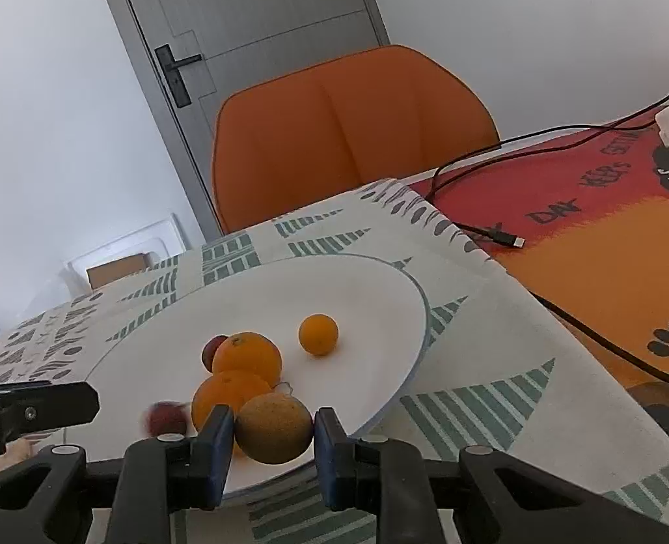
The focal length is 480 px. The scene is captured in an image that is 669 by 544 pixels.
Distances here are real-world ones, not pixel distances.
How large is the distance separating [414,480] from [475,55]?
1274 millimetres

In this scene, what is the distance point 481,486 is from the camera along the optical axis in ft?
0.247

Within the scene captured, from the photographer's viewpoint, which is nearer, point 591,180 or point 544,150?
point 591,180

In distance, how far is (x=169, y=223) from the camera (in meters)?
1.684

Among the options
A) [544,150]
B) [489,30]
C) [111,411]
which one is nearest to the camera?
[111,411]

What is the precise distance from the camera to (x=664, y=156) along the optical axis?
415 mm

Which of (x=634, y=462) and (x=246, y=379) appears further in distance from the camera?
(x=246, y=379)

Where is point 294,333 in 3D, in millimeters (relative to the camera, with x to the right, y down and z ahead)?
(-25, 39, 303)

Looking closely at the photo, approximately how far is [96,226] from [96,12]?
80.0 cm

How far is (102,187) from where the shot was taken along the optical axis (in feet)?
5.255

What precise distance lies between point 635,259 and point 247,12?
158.7 centimetres

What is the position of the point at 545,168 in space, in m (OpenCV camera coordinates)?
(0.227, -0.112, 0.479)

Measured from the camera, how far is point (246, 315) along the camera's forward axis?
12.74 inches

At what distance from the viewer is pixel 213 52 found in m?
1.526

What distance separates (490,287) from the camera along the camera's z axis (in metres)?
0.279

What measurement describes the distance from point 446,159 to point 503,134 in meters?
0.522

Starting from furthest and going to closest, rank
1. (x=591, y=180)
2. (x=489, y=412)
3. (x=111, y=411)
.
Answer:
(x=591, y=180) → (x=111, y=411) → (x=489, y=412)

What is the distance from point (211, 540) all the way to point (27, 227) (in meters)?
1.802

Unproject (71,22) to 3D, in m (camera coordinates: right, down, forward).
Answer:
(-0.891, -0.902, 1.365)

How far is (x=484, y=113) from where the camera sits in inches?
29.46

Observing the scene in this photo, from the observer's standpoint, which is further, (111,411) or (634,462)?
(111,411)

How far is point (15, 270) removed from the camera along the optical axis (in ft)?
5.293

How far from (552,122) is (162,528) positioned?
3.592 feet
